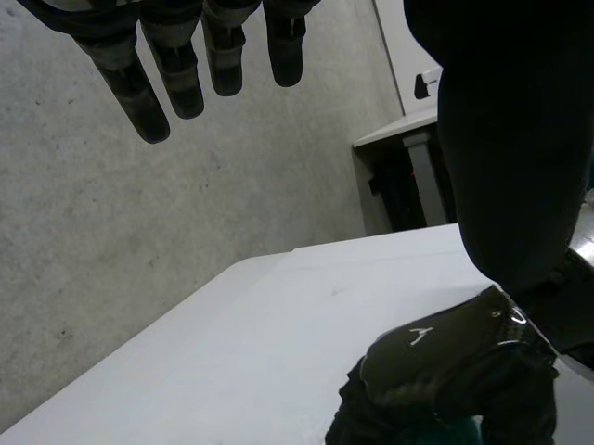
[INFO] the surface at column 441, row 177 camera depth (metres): 1.671
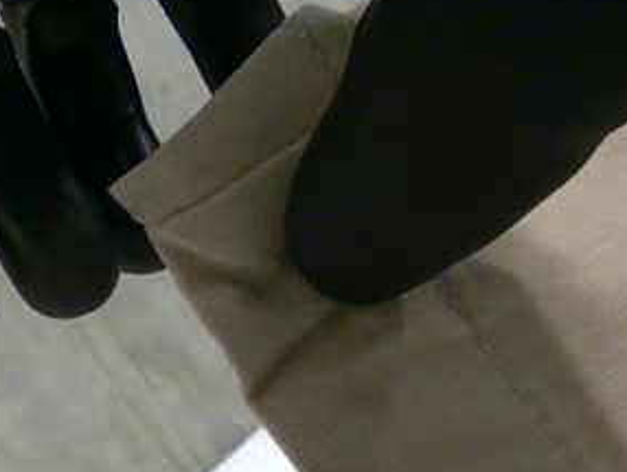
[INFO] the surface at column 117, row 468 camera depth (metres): 0.638
